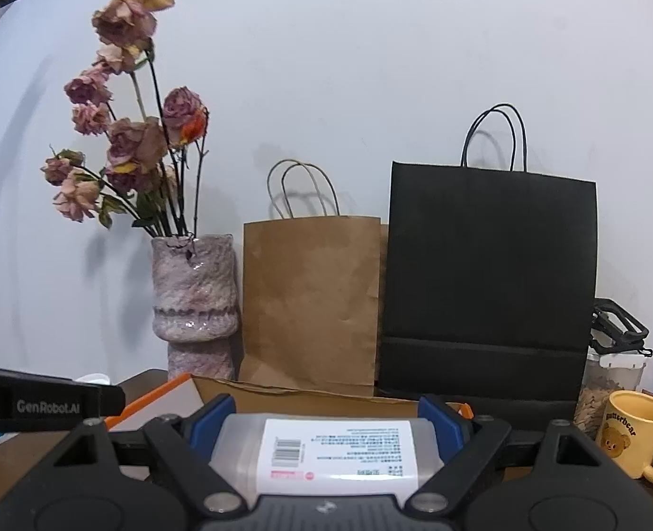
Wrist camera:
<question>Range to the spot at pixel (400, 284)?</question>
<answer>Roughly 0.386 meters.</answer>
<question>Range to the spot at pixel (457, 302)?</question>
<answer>Roughly 0.368 meters.</answer>
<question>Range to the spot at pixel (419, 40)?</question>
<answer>Roughly 0.464 meters.</answer>
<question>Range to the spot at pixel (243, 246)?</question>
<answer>Roughly 0.559 meters.</answer>
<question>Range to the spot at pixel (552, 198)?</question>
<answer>Roughly 0.334 meters.</answer>
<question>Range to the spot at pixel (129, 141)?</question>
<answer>Roughly 0.354 meters.</answer>
